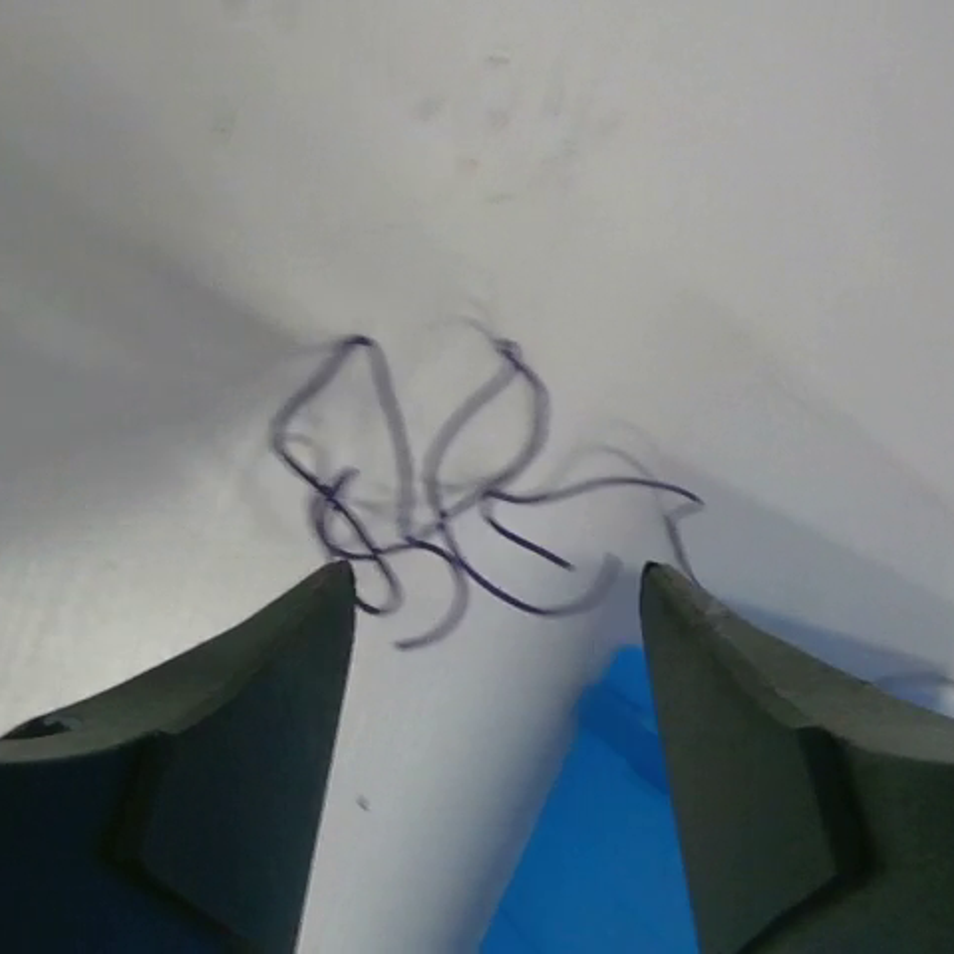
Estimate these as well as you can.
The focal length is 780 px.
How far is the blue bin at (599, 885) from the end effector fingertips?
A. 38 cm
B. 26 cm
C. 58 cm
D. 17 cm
D. 17 cm
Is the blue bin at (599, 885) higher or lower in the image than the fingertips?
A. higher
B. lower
B. lower
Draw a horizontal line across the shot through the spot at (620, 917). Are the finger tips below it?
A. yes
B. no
B. no
